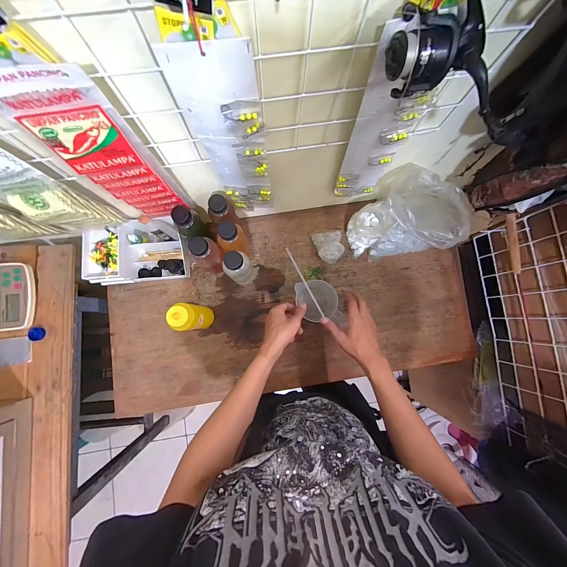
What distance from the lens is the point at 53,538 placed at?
0.556 meters

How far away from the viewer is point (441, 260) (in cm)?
75.4

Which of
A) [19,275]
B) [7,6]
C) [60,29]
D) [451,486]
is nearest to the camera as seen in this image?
[7,6]

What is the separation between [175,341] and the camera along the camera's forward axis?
2.279ft

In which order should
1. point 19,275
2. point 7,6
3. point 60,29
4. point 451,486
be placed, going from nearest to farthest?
point 7,6, point 60,29, point 451,486, point 19,275

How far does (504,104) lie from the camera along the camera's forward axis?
1.335ft

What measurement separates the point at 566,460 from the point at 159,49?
0.987 metres

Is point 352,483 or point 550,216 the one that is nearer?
point 352,483

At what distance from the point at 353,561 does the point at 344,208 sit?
73.0 centimetres

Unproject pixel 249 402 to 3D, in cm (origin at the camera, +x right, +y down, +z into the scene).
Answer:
(-6.0, 21.0, 44.9)

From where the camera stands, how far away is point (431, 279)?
0.748 metres

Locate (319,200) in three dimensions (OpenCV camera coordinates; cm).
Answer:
(10.1, -23.3, 71.8)

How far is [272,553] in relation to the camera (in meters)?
0.213

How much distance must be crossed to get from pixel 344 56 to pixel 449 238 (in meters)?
0.397

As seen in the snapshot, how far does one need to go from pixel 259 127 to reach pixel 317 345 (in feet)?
1.765

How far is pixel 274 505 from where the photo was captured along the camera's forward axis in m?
0.256

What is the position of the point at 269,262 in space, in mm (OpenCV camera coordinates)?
(-40, -60, 739)

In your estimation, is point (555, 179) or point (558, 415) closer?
point (555, 179)

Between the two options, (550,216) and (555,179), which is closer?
(555,179)

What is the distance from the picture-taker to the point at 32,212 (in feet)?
1.465

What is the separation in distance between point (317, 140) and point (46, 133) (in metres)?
0.396

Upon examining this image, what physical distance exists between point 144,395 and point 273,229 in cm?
57.9

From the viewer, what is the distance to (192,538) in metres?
0.243
